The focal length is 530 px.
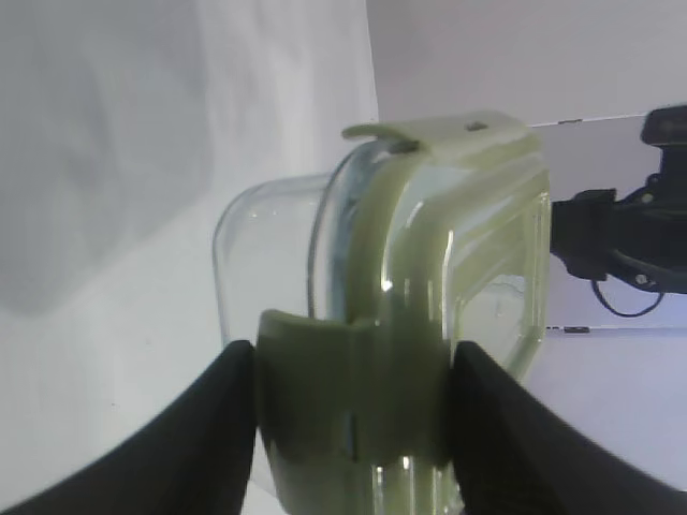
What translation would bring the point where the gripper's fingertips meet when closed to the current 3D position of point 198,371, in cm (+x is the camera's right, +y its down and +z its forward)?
(-6.8, 2.3, 11.6)

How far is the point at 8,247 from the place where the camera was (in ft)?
0.462

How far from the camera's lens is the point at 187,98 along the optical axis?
22.5 centimetres

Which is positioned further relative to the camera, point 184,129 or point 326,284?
point 184,129

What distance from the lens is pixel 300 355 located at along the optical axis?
0.322 ft

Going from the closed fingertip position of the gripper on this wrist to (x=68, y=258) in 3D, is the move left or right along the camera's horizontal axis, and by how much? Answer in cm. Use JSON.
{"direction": "left", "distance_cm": 8.6}

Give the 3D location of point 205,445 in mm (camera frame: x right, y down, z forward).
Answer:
(-21, 31, 81)

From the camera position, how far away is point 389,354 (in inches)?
3.78

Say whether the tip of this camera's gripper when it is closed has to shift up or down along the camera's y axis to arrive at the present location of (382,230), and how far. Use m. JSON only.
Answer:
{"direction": "up", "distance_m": 0.037}

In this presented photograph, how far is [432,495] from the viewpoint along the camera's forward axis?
0.106 m

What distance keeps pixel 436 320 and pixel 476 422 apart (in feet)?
0.064

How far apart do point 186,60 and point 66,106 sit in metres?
0.076

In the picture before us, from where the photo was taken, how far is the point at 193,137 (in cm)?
22.9

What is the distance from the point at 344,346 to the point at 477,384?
2.5 centimetres

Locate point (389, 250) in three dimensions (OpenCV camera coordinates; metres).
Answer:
(0.008, 0.002, 0.097)

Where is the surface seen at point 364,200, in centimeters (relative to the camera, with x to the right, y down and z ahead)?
(0.4, -0.7, 9.8)

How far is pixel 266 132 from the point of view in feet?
1.003

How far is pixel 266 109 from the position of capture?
12.01 inches

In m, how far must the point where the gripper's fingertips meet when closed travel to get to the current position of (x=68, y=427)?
0.098

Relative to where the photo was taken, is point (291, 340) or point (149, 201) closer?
point (291, 340)

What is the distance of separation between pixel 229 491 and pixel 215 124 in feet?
0.609

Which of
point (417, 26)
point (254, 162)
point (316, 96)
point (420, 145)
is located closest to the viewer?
point (420, 145)

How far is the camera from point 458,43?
0.614m

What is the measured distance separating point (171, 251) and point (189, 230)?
15 mm

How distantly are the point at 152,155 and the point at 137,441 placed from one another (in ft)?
0.471

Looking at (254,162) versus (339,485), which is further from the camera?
(254,162)

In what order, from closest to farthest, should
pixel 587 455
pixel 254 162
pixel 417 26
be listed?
pixel 587 455 < pixel 254 162 < pixel 417 26
